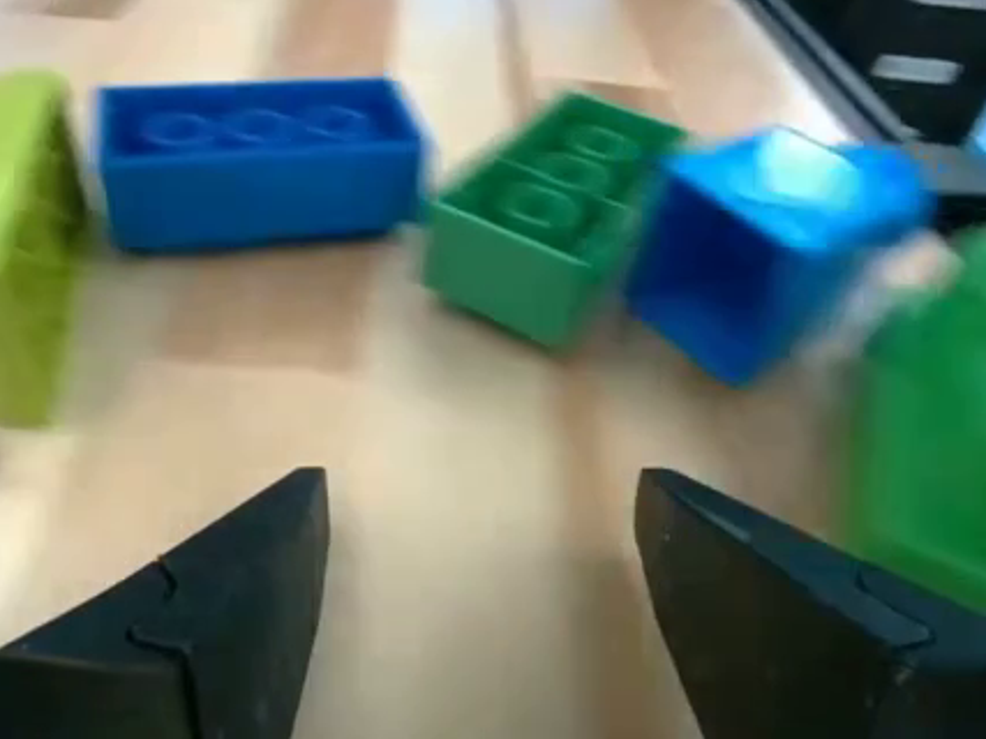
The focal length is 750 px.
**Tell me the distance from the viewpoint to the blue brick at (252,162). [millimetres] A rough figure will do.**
Approximately 142 mm.

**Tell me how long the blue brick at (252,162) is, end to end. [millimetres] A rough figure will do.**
Approximately 61 mm.

